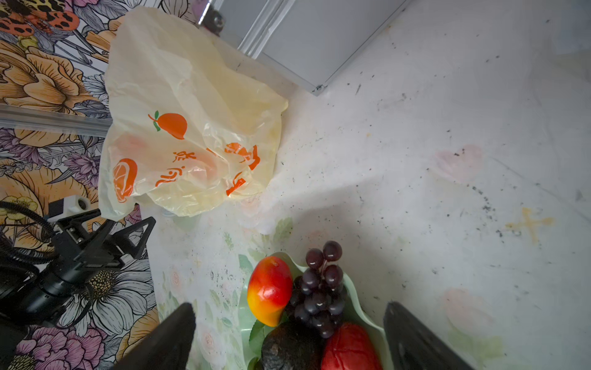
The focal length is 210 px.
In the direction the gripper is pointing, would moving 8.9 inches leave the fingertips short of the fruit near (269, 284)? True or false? false
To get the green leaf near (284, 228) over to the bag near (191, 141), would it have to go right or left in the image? left
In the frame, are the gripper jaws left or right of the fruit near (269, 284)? right
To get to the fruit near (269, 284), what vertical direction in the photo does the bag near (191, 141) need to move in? down
